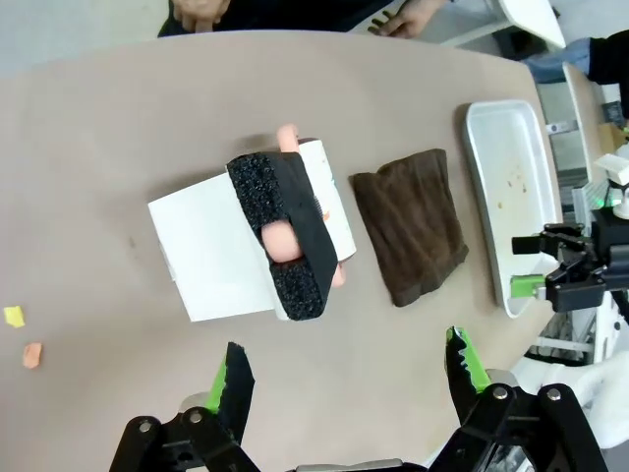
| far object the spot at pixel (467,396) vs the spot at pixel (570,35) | the spot at pixel (570,35) |
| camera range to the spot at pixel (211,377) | 11.4 inches |
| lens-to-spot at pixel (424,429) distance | 18.2 inches |
